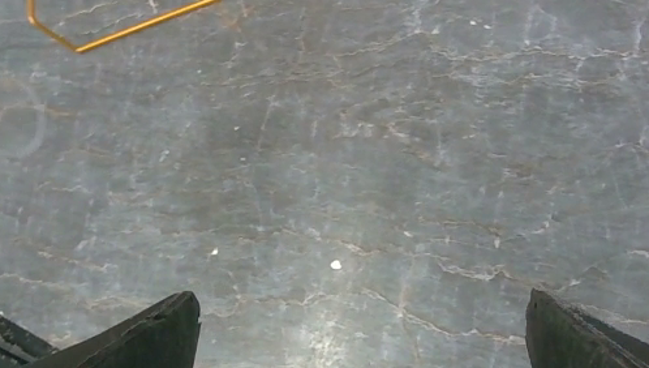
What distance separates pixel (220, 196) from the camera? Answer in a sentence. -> From the viewpoint of this photo, pixel (220, 196) is 43.9 centimeters away.
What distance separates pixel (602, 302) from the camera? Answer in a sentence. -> From the viewpoint of this photo, pixel (602, 302) is 32.4 centimeters away.
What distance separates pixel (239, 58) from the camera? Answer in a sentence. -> From the viewpoint of this photo, pixel (239, 58) is 46.1 centimeters away.
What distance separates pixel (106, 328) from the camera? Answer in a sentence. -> From the viewpoint of this photo, pixel (106, 328) is 45.1 centimeters away.
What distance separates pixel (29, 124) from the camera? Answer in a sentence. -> From the viewpoint of this photo, pixel (29, 124) is 52.9 centimeters away.
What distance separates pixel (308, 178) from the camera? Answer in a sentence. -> From the viewpoint of this photo, pixel (308, 178) is 41.5 centimeters away.
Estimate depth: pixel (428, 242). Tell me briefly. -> The image puts pixel (428, 242) at a depth of 37.2 centimeters.
